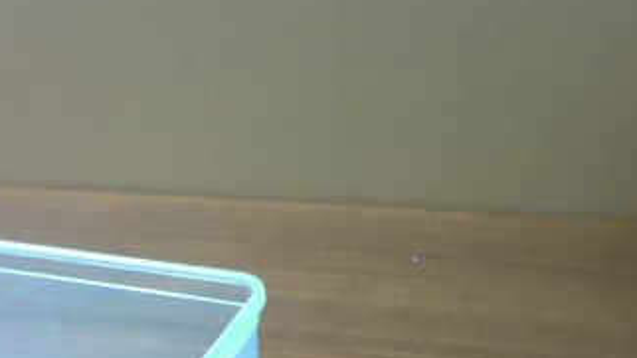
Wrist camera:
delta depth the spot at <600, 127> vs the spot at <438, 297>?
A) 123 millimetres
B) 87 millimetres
B) 87 millimetres
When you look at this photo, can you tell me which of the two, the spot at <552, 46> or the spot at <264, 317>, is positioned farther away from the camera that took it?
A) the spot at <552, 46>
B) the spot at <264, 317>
A) the spot at <552, 46>
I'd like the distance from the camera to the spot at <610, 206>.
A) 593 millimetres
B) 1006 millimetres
A) 593 millimetres
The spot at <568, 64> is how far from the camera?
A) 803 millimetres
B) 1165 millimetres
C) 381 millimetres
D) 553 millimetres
D) 553 millimetres
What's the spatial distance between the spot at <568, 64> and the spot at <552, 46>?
22 millimetres.
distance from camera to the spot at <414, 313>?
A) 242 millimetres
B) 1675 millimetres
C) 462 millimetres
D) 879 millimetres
C) 462 millimetres
